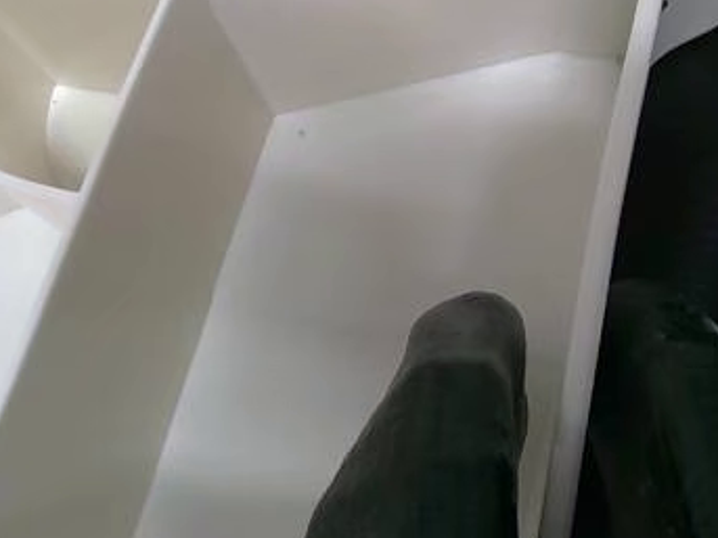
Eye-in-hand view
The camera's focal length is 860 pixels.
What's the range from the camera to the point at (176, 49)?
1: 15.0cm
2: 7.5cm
1: 15.0cm
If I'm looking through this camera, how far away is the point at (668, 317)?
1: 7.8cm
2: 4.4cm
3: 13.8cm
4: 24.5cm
1: 7.8cm
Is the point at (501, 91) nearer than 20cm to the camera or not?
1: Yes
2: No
1: Yes
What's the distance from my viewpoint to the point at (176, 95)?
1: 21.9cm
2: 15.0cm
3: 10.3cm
2: 15.0cm
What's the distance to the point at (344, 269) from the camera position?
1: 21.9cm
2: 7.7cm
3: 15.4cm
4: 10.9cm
3: 15.4cm
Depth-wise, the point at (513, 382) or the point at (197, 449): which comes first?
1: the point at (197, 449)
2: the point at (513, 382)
2: the point at (513, 382)
